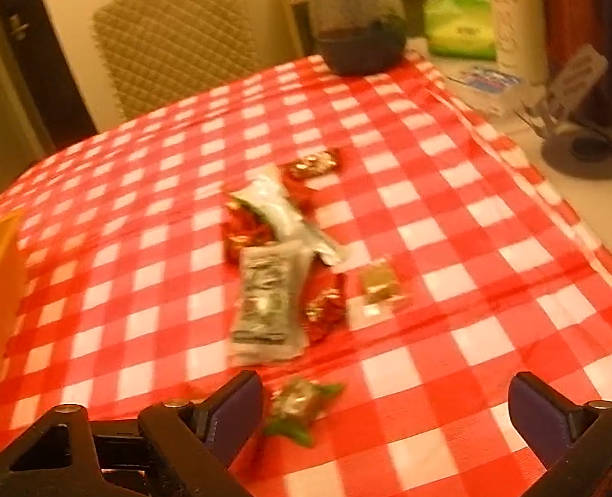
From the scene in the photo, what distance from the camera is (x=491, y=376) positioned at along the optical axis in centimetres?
24.3

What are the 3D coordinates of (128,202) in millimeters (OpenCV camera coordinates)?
(-206, -53, 538)

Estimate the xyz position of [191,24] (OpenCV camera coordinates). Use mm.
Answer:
(-332, -609, 1224)

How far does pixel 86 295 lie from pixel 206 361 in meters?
0.173

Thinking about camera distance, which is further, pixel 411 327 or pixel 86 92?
pixel 86 92

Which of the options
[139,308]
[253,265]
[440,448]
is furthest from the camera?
[139,308]

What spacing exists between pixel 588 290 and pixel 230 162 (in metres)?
0.393

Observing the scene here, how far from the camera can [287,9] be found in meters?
1.099

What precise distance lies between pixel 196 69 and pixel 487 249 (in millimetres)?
1175

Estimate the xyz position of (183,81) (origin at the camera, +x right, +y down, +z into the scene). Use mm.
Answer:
(-357, -465, 1297)

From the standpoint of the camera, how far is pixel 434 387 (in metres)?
0.249

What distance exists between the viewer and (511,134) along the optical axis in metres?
0.426

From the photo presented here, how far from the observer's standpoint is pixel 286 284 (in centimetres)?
31.1

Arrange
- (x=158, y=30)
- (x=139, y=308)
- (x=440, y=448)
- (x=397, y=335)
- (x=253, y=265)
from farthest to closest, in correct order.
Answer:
(x=158, y=30)
(x=139, y=308)
(x=253, y=265)
(x=397, y=335)
(x=440, y=448)

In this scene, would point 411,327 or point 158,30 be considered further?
point 158,30

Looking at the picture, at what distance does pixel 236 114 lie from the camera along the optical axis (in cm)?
63.6

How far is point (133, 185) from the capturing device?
57.1 cm

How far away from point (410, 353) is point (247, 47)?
1195 millimetres

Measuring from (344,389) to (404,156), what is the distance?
0.807ft

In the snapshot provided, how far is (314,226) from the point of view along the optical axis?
36.5cm

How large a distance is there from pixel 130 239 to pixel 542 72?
0.482 m

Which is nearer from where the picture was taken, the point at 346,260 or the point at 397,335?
the point at 397,335

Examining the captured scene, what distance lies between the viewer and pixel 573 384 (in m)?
0.221
